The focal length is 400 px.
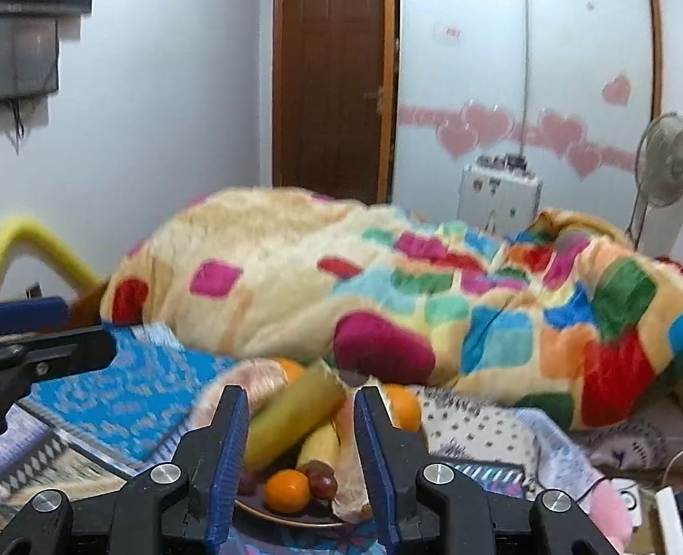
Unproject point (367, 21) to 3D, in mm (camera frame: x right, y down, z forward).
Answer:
(226, -1741, 2318)

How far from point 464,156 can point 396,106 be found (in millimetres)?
443

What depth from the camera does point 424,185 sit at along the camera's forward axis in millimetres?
2105

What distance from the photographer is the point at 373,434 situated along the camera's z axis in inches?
3.72

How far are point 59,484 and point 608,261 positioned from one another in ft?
2.967

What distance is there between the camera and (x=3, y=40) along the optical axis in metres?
0.727

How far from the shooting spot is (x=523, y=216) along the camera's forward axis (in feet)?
5.351

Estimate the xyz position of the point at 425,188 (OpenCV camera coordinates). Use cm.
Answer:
(46.1, -48.2, 211.0)

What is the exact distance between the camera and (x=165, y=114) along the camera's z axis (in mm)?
1755

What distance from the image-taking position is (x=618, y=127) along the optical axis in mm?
1648

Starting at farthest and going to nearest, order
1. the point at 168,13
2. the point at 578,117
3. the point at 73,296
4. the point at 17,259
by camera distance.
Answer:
the point at 578,117 > the point at 168,13 > the point at 73,296 > the point at 17,259

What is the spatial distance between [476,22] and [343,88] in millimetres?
1107

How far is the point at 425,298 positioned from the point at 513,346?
18.3 centimetres

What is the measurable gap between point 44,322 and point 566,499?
9.32 inches

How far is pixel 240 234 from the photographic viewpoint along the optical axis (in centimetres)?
83.0

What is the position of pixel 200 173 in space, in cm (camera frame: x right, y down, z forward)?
(-80.7, -61.7, 216.6)

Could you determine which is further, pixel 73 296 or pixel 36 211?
pixel 73 296

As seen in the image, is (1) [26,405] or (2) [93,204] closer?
(1) [26,405]

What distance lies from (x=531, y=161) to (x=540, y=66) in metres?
0.522

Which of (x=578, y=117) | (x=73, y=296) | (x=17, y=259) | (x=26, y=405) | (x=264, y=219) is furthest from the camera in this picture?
(x=578, y=117)

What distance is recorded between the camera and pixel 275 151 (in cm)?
286.2

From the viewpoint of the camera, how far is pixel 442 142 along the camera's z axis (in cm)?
199.7
